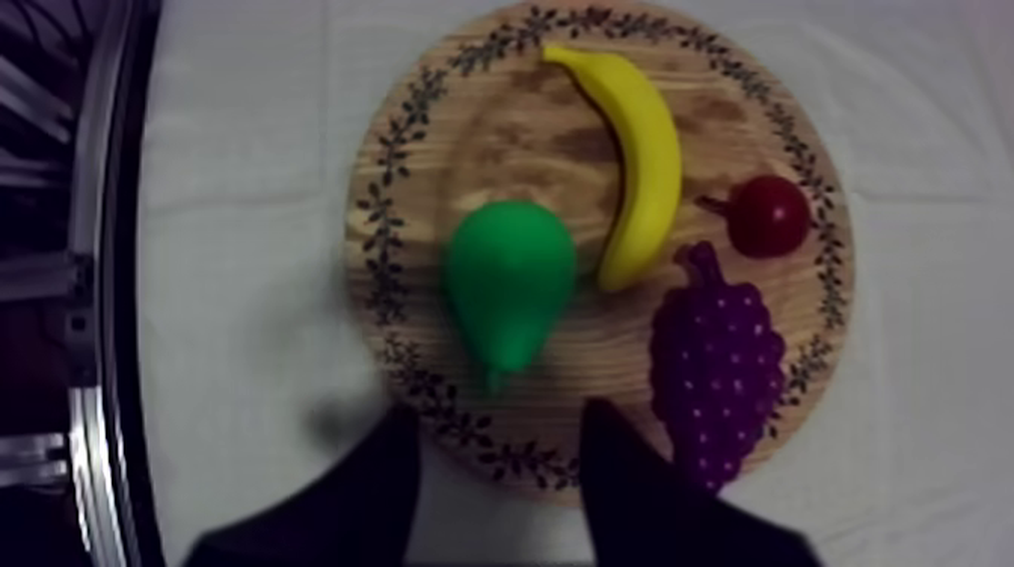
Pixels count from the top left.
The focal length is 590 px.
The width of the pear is 0.060 meters.
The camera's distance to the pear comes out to 0.262 meters.
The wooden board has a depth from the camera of 0.318 meters.
